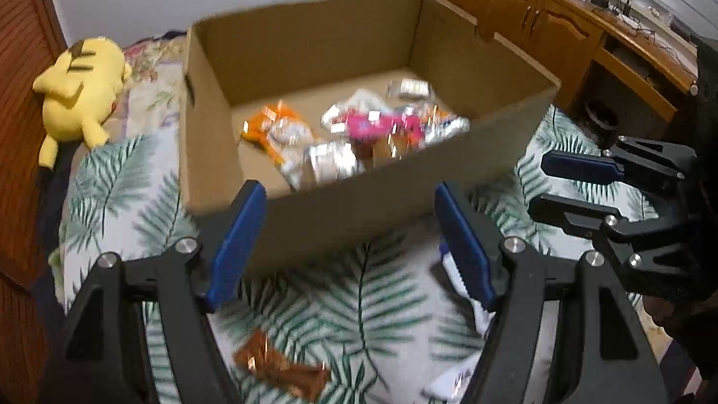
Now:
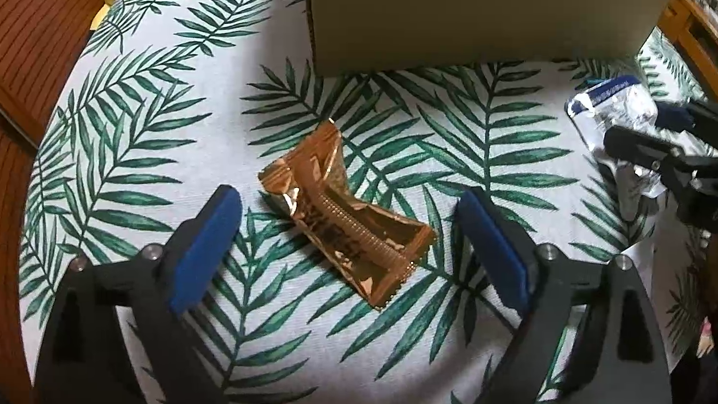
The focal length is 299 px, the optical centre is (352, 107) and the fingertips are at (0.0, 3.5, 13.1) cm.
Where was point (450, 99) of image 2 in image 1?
[333, 281]
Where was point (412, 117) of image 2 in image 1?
[309, 300]
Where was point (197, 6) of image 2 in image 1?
[144, 211]
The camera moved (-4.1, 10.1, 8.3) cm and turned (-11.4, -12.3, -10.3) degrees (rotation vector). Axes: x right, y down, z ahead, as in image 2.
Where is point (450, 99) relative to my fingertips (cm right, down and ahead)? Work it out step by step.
Match in image 1: (333, 281)
Lens distortion: too large to triangulate
Estimated depth ~ 15.5 cm
Right of the camera ~ 5.3 cm
Down from the camera ~ -0.4 cm
From the fingertips = (right, down, depth) - fingertips = (5.3, -0.4, 15.5) - (0.0, 3.5, 13.1) = (5.3, -3.9, 2.4) cm
Between the fingers? no
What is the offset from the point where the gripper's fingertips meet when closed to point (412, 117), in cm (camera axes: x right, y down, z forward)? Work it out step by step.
Match in image 1: (309, 300)
Lens distortion: too large to triangulate
Estimated depth ~ 14.7 cm
Right of the camera = (x - centre x) * depth / focal length = (412 - 352) * 14.7 / 299 = 2.9 cm
Down from the camera = (y - centre y) * depth / focal length = (117 - 107) * 14.7 / 299 = 0.5 cm
From the fingertips = (right, down, depth) - fingertips = (2.9, 0.5, 14.7) - (0.0, 3.5, 13.1) = (2.9, -3.0, 1.6) cm
Between the fingers? no
